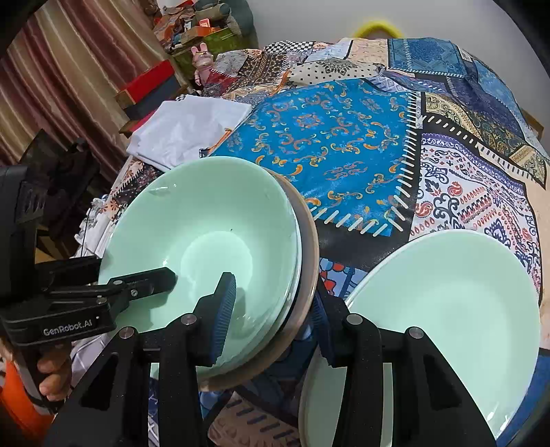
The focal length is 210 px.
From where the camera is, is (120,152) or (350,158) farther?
(120,152)

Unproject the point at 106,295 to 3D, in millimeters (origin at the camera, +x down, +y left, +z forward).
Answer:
(41, 100, 98)

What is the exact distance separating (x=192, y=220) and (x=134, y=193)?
0.51 m

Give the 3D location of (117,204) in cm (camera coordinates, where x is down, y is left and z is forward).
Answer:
(-7.4, 45.8, 52.1)

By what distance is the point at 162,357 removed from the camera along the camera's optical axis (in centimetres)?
5.4

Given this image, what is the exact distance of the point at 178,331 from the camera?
0.07 m

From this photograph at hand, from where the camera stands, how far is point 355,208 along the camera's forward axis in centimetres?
15.4

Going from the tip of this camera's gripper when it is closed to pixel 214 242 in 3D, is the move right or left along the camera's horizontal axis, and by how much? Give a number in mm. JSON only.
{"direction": "left", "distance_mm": 43}

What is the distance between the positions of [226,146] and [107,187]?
60.93 inches

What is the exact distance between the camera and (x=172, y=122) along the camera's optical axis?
572mm

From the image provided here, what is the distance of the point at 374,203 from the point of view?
15.0cm

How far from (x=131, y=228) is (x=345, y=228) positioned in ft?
0.56

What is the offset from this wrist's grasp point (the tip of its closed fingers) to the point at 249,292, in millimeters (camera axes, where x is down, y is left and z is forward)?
(5, 14, 5)

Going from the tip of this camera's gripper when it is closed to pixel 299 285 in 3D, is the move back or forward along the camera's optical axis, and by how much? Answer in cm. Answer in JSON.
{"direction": "back", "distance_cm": 3.2}

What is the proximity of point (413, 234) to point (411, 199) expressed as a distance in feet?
0.10

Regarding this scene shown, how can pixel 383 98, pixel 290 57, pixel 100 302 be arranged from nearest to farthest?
pixel 100 302 → pixel 383 98 → pixel 290 57

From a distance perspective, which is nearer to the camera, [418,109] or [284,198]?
[284,198]

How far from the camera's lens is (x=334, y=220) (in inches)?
6.15

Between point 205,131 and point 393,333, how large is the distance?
0.59 m

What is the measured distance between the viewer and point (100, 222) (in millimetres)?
516

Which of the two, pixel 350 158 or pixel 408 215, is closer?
pixel 408 215

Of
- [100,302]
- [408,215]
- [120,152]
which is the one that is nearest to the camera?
[100,302]

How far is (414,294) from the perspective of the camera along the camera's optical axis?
0.10 m

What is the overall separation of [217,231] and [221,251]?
1.7 centimetres

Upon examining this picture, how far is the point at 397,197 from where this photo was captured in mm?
142

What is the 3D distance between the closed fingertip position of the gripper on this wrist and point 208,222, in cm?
7.4

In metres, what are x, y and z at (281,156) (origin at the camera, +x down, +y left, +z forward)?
(-0.073, -0.012, 0.206)
